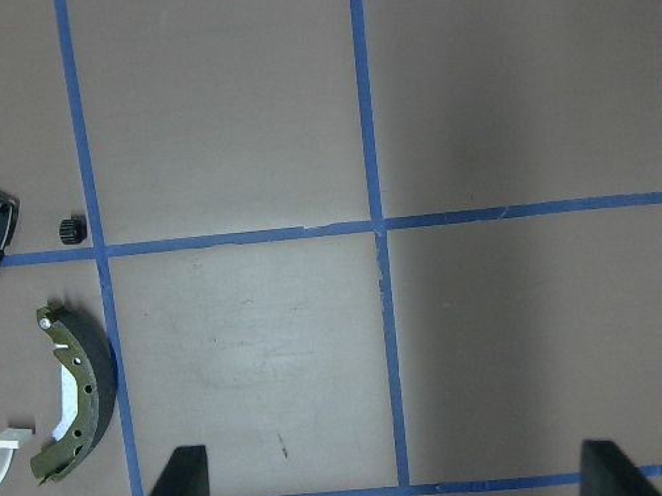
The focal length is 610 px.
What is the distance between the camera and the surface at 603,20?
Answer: roughly 47.3 cm
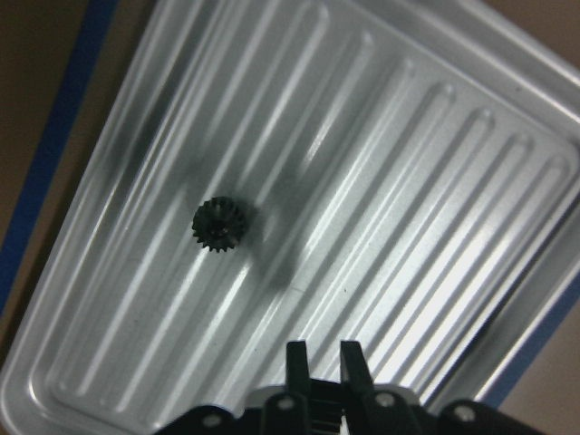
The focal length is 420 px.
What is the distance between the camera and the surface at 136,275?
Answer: roughly 18.8 cm
